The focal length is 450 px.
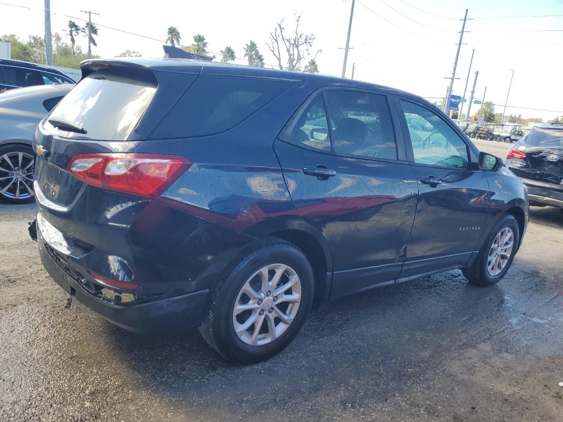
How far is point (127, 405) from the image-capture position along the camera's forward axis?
7.78 ft

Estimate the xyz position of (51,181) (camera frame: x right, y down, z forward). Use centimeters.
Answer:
(-137, -18, 268)

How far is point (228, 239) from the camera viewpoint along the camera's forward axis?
8.16 feet

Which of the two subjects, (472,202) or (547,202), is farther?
(547,202)

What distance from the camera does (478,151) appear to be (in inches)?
170

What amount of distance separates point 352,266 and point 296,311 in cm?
57

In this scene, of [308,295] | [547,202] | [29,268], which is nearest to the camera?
[308,295]

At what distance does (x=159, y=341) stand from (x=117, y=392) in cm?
56

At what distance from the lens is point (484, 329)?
146 inches

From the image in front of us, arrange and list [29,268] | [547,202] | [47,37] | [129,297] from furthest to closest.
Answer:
[47,37] > [547,202] > [29,268] > [129,297]

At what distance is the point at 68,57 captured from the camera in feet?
169

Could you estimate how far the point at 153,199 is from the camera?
2260mm

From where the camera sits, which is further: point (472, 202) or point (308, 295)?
point (472, 202)

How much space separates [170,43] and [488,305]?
55.8 meters

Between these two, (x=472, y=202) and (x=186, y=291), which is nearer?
(x=186, y=291)

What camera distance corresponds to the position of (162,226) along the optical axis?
2.29 meters

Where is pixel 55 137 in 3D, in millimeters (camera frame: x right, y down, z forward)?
(-1346, -439, 2676)

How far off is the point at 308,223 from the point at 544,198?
655cm

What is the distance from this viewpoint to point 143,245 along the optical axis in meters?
2.27

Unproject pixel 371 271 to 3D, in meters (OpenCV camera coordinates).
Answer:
(0.68, 0.45, 3.40)

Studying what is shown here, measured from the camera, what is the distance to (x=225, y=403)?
2467 mm

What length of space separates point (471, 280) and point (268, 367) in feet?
9.06

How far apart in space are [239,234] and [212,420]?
38.6 inches
